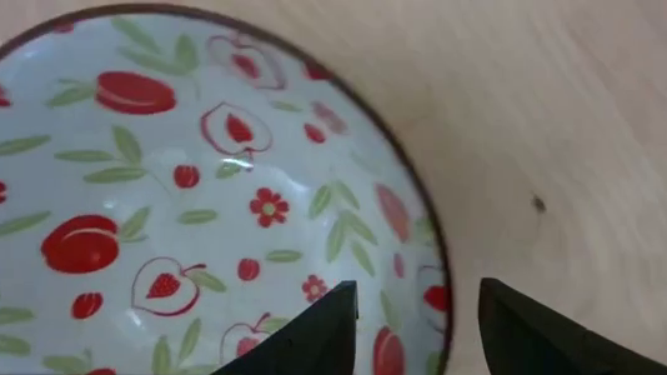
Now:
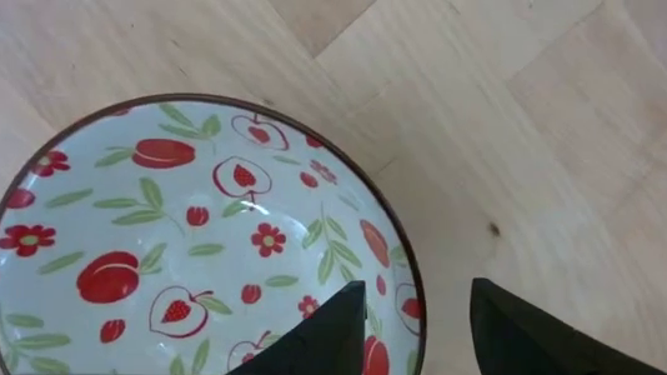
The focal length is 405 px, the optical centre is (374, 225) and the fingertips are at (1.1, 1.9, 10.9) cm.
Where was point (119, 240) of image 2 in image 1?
[92, 201]
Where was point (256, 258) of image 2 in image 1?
[255, 228]
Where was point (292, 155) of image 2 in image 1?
[292, 97]
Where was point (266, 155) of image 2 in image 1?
[261, 99]
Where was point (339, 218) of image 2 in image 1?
[350, 182]
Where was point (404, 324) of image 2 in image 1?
[426, 317]
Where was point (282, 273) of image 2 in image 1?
[285, 247]
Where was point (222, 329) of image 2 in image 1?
[216, 308]
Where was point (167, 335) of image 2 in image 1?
[153, 313]
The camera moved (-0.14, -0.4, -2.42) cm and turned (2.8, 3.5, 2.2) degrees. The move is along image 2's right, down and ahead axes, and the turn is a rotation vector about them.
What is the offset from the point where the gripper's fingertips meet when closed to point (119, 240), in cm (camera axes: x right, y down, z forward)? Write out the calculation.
Same point in image 1: (92, 201)
Lens distortion: small
With the camera's turn undone = (92, 201) rotated by (-2.8, -3.5, -2.2) degrees = (54, 232)
Disparity in x = 54 - 119 = -65 px
Pixels from centre = 54 - 374 = -320 px
Depth = (focal length * move right - pixels from centre * move ahead) / disparity = (405 * (-0.14) - (-320) * (-2.42)) / (-65) = (-56.7 - 774.4) / (-65) = -831.1 / (-65) = 12.8 cm
Right of the camera = (x - centre x) * depth / focal length = (119 - 374) * 12.8 / 405 = -8.1 cm
Down from the camera = (y - centre y) * depth / focal length = (240 - 225) * 12.8 / 405 = 0.5 cm
Offset = (right, down, depth) - fingertips = (-8.1, 0.5, 12.8) - (1.1, 1.9, 10.9) = (-9.2, -1.4, 1.9) cm
If I closed now, would that point be between the fingertips? no
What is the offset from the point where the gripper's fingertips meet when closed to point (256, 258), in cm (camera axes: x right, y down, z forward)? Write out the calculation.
Same point in image 1: (255, 228)
Lens distortion: small
With the camera's turn undone = (255, 228) rotated by (-2.8, -3.5, -2.2) degrees = (228, 253)
Disparity in x = 228 - 256 = -28 px
Pixels from centre = 228 - 374 = -146 px
Depth = (focal length * move right - pixels from centre * move ahead) / disparity = (405 * (-0.14) - (-146) * (-2.42)) / (-28) = (-56.7 - 353.32) / (-28) = -410.02 / (-28) = 14.6 cm
Right of the camera = (x - centre x) * depth / focal length = (256 - 374) * 14.6 / 405 = -4.3 cm
Down from the camera = (y - centre y) * depth / focal length = (258 - 225) * 14.6 / 405 = 1.2 cm
Offset = (right, down, depth) - fingertips = (-4.3, 1.2, 14.6) - (1.1, 1.9, 10.9) = (-5.4, -0.7, 3.7) cm
If I closed now, would that point be between the fingertips? no
